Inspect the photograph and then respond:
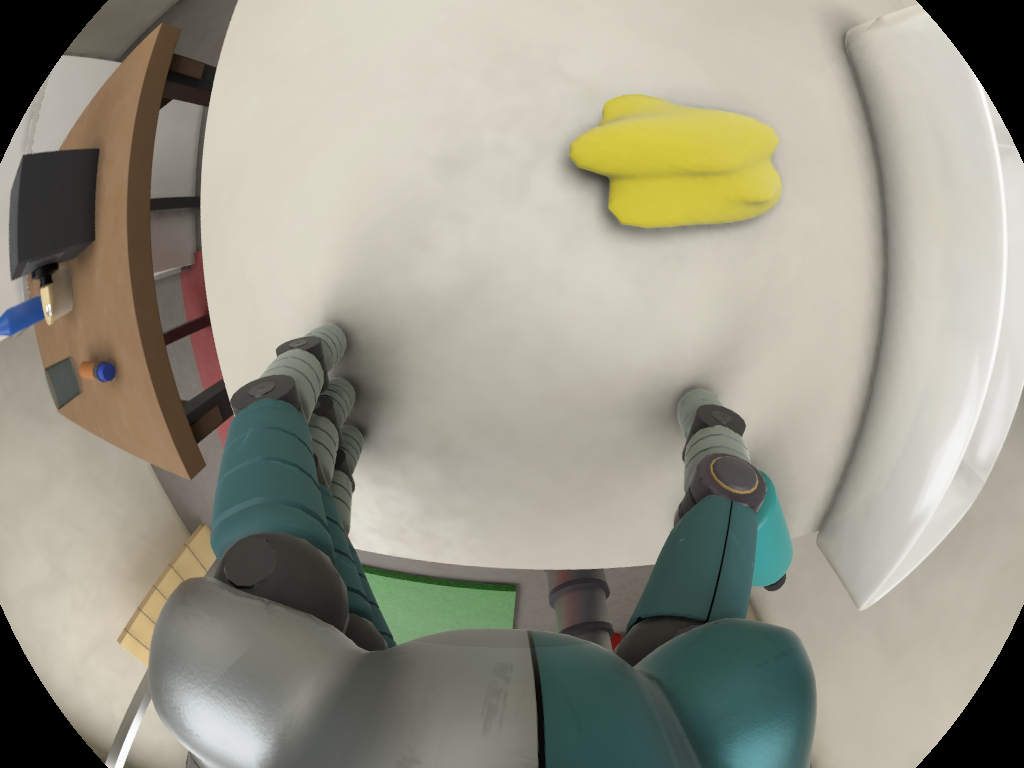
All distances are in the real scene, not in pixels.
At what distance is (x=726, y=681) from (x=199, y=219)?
5.965ft

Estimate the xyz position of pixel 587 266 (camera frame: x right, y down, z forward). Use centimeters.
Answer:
(4.2, -6.5, 17.6)

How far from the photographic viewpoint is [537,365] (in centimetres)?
20.1

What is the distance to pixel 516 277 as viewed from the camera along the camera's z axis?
0.180 m

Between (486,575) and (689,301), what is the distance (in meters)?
1.835

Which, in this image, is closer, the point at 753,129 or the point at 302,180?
the point at 753,129

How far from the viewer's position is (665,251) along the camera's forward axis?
16.9cm

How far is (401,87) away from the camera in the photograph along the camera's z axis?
0.133 metres

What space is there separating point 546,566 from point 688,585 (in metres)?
0.235

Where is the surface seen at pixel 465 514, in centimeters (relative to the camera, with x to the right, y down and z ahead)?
(-3.7, 10.5, 25.4)

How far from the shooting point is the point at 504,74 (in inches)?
5.13

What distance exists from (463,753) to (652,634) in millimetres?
71

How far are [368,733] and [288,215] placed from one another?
242 millimetres

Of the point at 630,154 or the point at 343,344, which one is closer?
the point at 630,154

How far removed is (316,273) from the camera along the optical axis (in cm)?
18.0

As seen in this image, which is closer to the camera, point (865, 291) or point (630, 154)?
point (630, 154)

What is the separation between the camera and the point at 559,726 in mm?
21

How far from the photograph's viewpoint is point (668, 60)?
0.117 m

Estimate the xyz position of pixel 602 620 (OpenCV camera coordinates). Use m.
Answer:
(0.193, 0.504, 0.575)

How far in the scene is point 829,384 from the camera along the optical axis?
19.7cm

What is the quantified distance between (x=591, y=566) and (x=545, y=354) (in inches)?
8.48
